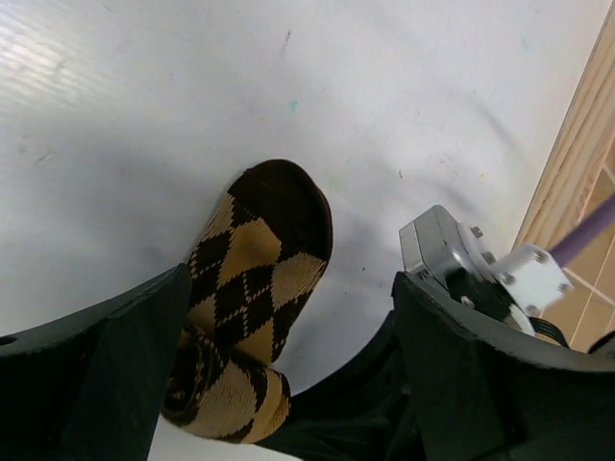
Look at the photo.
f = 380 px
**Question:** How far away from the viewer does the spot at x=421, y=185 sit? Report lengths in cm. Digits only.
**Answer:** 29.5

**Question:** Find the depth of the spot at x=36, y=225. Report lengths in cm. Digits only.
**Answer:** 16.2

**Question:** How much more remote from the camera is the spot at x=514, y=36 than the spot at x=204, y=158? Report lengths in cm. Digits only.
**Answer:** 12.1

